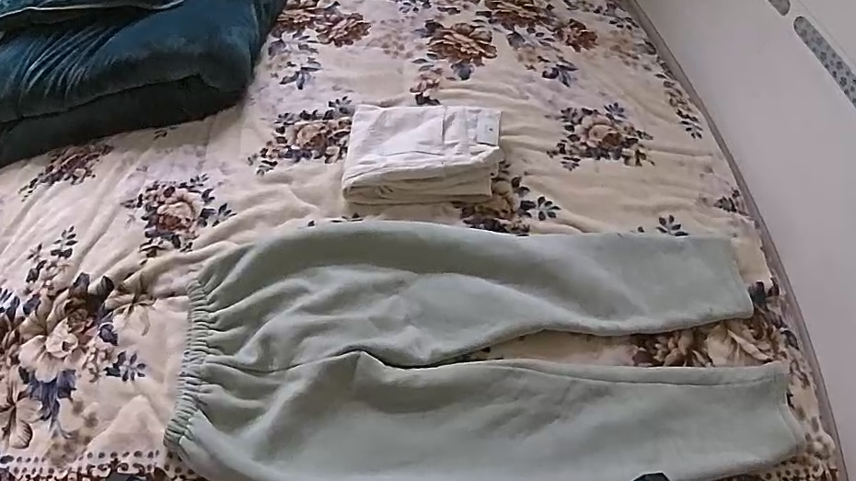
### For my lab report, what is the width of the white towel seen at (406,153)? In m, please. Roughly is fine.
0.27 m

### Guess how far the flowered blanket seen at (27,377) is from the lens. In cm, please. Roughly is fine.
82 cm

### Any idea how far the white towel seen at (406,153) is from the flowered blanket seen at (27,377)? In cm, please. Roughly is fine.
77 cm

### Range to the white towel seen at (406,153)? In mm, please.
966 mm

